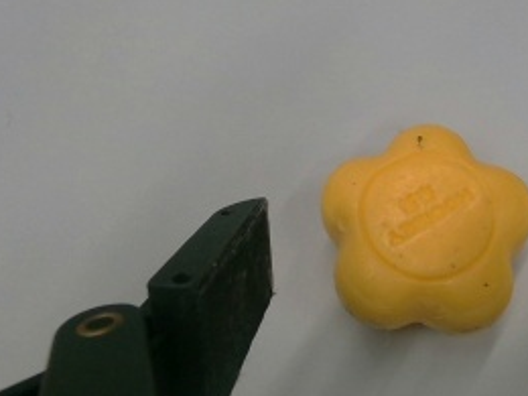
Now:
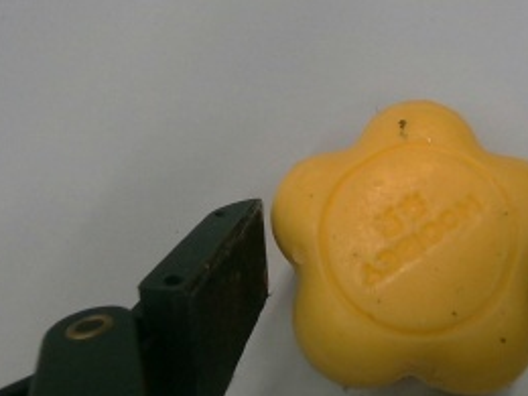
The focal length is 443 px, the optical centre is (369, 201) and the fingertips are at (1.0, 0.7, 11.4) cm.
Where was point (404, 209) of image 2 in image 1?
[420, 195]
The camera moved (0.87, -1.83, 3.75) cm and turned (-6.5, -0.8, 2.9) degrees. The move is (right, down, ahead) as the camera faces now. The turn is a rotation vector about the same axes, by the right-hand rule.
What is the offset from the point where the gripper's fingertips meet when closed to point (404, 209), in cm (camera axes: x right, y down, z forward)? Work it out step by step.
In image 1: (420, 195)
Lens distortion: small
With the camera's turn undone = (420, 195) rotated by (6.5, 0.8, -2.9) degrees = (425, 142)
Disparity in y = 142 − 209 = -67 px
Pixels from centre = 142 − 201 = -59 px
Depth = (focal length × move down − pixels from centre × move ahead) ÷ disparity = (443 × (-1.83) − (-59) × 3.75) ÷ (-67) = (-810.69 − (-221.25)) ÷ (-67) = -589.44 ÷ (-67) = 8.8 cm
Right of the camera = (x − centre x) × depth ÷ focal length = (404 − 369) × 8.8 ÷ 443 = 0.7 cm
Down from the camera = (y − centre y) × depth ÷ focal length = (209 − 201) × 8.8 ÷ 443 = 0.2 cm
Offset = (right, down, depth) − fingertips = (0.7, 0.2, 8.8) − (1.0, 0.7, 11.4) = (-0.3, -0.5, -2.6) cm
Between the fingers? maybe
